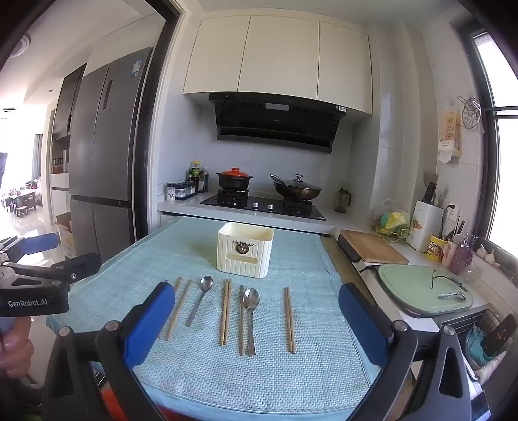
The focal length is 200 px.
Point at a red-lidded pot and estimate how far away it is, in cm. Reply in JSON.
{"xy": [234, 180], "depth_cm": 124.4}
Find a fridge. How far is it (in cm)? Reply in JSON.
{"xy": [108, 97], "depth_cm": 86.4}
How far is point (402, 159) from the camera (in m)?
0.92
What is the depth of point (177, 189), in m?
1.17
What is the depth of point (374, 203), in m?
1.03
